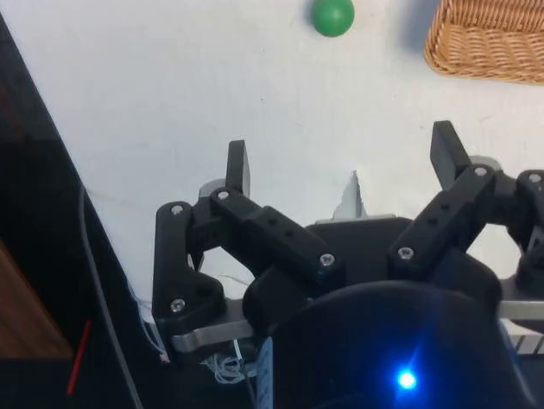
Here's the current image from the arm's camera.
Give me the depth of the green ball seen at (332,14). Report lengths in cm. 51.2
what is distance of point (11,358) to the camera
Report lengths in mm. 1141
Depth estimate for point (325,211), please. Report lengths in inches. 29.9
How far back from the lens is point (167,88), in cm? 61.8
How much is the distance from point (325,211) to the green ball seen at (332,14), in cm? 31.5
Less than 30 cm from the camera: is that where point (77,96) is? No.
